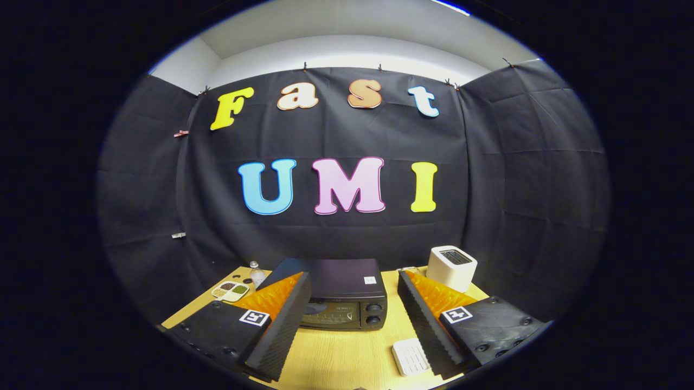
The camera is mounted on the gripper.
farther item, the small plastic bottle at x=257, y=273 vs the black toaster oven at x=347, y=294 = The small plastic bottle.
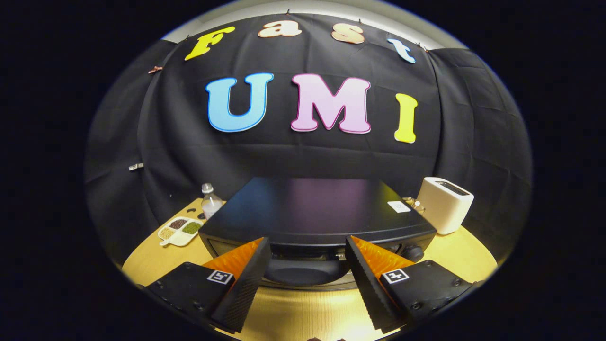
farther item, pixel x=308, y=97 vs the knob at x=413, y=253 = Pixel x=308, y=97.
